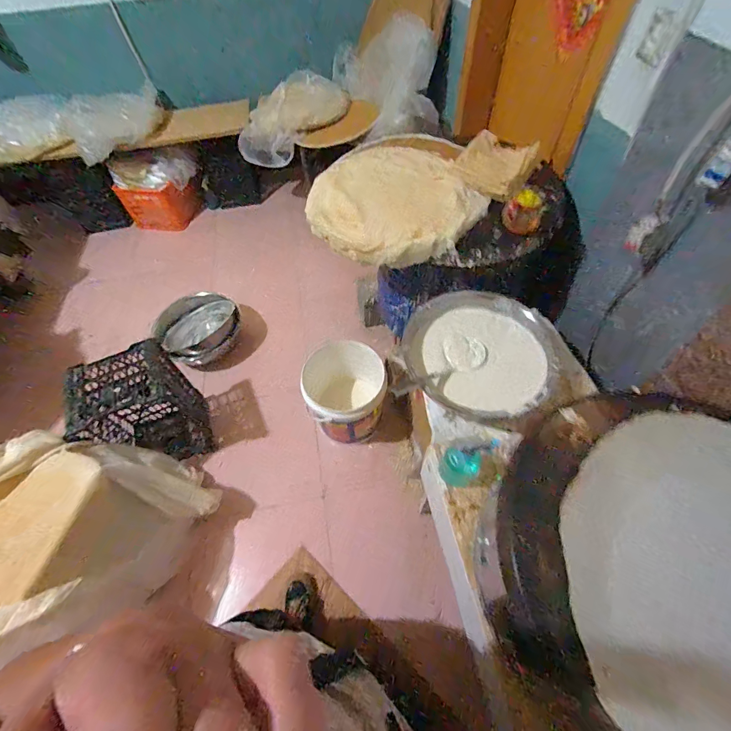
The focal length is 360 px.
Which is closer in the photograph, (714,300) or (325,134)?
(714,300)

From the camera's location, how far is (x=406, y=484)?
4.528ft

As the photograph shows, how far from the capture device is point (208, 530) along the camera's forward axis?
1.299 meters

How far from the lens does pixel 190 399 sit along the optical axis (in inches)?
61.59

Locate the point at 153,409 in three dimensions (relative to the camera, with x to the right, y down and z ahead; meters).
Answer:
(-0.904, 0.185, 1.553)

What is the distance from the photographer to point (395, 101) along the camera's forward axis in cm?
182.7

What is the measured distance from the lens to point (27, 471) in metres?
1.018

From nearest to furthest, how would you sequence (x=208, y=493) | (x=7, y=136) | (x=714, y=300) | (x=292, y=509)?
(x=714, y=300), (x=208, y=493), (x=292, y=509), (x=7, y=136)

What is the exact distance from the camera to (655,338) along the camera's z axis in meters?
0.940

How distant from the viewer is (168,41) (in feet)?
5.649

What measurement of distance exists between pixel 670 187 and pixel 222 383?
5.574ft

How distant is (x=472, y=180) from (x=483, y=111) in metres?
1.013

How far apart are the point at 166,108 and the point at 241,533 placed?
7.414 ft

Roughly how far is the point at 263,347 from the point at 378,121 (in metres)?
1.316

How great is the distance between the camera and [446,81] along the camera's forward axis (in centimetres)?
183.7

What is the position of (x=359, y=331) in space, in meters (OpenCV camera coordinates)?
(-0.036, -0.196, 2.135)

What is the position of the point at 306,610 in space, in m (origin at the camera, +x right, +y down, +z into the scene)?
(-0.183, 0.759, 1.132)

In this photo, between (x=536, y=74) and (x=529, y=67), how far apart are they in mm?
40

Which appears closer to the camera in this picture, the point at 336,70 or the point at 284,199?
the point at 336,70

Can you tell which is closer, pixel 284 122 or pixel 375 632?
pixel 375 632

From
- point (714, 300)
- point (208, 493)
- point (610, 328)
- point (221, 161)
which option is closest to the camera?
point (714, 300)

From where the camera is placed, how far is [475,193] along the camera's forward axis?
40.95 inches

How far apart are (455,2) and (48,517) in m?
2.453
